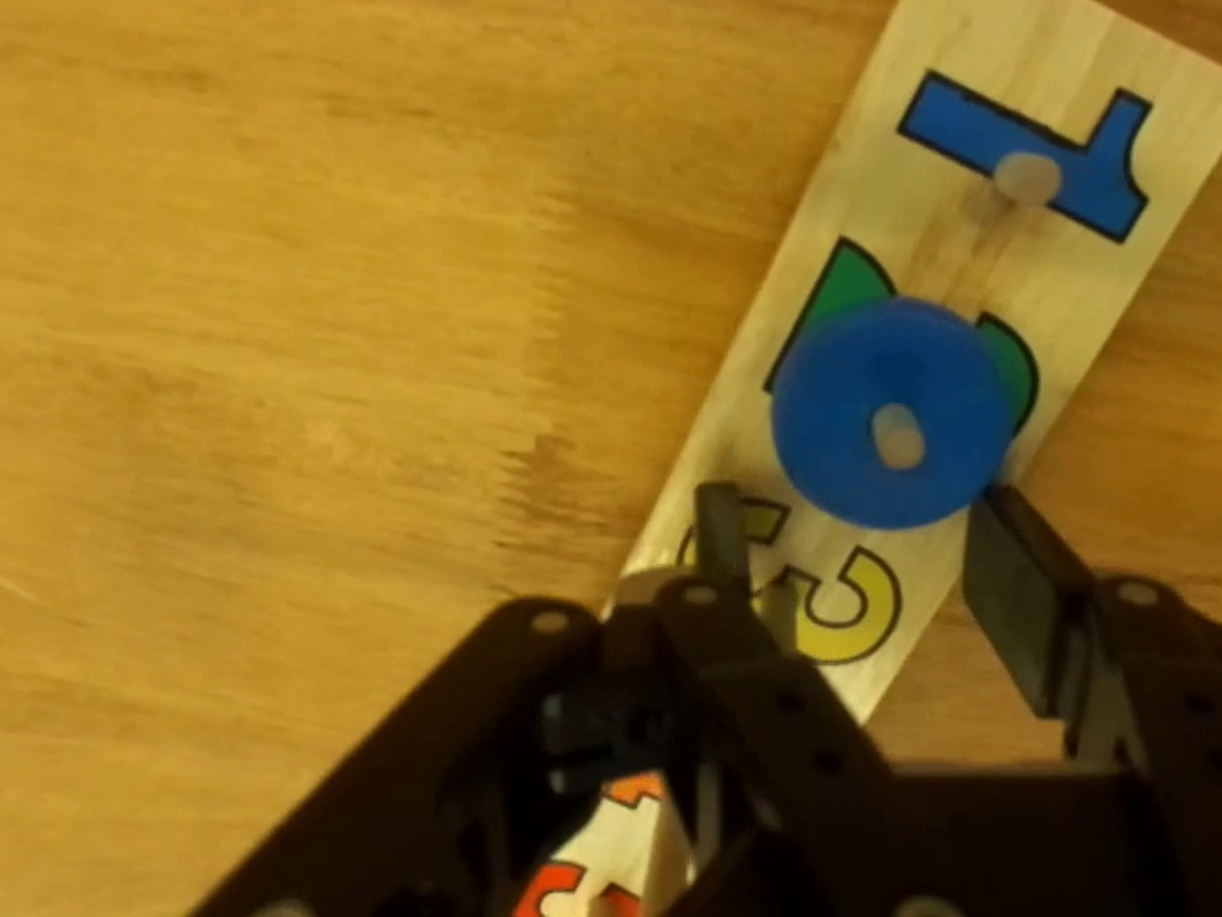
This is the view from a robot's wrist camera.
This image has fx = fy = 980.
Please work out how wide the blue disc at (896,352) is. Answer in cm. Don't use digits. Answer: four centimetres
